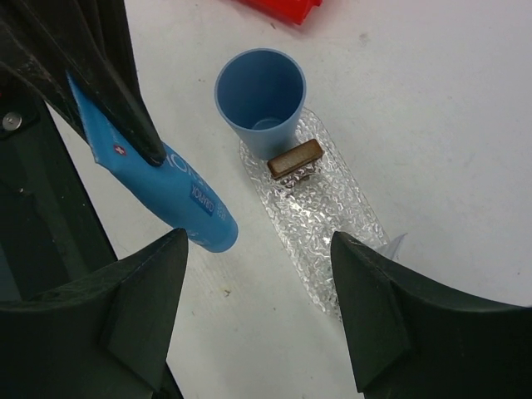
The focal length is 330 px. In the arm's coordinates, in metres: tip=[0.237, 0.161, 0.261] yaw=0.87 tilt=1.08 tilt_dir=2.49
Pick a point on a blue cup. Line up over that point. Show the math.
Blue cup: at (261, 85)
Going straight down, the gripper lands at: (280, 257)
Offset right in the picture ≈ -0.017 m
Offset up in the picture ≈ 0.185 m
Picture right, in the arm's axes = (cos(yaw), sin(yaw)) = (cos(0.87), sin(0.87)) = (0.645, 0.764)
Picture up, in the arm's axes = (-sin(yaw), cos(yaw)) = (-0.764, 0.645)
Move = offset right × picture right + offset up × picture up = -0.017 × (0.645, 0.764) + 0.185 × (-0.764, 0.645) = (-0.152, 0.106) m
New position = tip + move = (0.237, 0.161) + (-0.152, 0.106) = (0.085, 0.267) m
Length of the move = √((-0.152)² + 0.106²) = 0.185 m
Already lined up (within 0.02 m)? 0.185 ≥ 0.02, so no
